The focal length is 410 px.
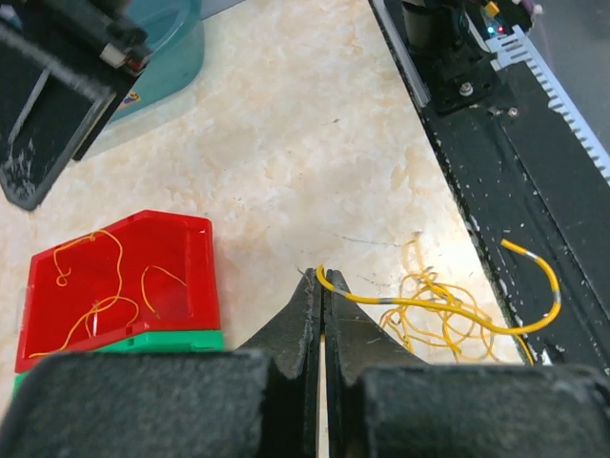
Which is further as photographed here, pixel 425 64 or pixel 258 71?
pixel 258 71

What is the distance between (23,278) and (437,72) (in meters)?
0.564

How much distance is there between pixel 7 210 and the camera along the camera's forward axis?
0.607m

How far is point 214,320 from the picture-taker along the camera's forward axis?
38.4cm

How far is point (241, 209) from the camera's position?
0.465 meters

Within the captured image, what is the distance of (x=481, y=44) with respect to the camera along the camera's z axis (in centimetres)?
43.8

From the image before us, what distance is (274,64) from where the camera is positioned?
0.540 metres

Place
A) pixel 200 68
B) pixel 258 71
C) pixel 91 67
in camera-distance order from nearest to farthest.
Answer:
1. pixel 91 67
2. pixel 258 71
3. pixel 200 68

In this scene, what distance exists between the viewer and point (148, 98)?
57.3cm

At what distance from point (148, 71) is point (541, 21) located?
461 mm

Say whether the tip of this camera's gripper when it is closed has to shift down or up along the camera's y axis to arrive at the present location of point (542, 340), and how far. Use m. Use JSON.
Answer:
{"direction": "down", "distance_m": 0.068}

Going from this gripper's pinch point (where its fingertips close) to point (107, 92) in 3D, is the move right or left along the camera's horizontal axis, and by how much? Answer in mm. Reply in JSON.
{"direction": "left", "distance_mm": 94}

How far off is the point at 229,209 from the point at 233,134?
10.5 centimetres

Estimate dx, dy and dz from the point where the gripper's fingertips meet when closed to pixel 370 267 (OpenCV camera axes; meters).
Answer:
(0.055, 0.017, 0.238)

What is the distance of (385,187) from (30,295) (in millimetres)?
365

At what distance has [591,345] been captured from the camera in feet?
0.981

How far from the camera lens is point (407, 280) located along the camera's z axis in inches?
14.56

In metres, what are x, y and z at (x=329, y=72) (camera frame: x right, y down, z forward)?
(0.030, -0.192, 0.502)

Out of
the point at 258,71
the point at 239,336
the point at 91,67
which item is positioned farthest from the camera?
the point at 258,71

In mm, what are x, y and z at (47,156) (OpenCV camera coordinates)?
(-122, -35, 199)

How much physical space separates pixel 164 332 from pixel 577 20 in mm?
507

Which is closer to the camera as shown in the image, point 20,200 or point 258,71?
point 20,200

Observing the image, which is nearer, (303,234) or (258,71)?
(303,234)

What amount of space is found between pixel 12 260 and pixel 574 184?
2.176ft

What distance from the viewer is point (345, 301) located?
0.110 meters

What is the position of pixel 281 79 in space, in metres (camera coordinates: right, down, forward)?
(-0.029, -0.189, 0.523)

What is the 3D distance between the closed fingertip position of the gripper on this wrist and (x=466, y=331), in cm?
23.6
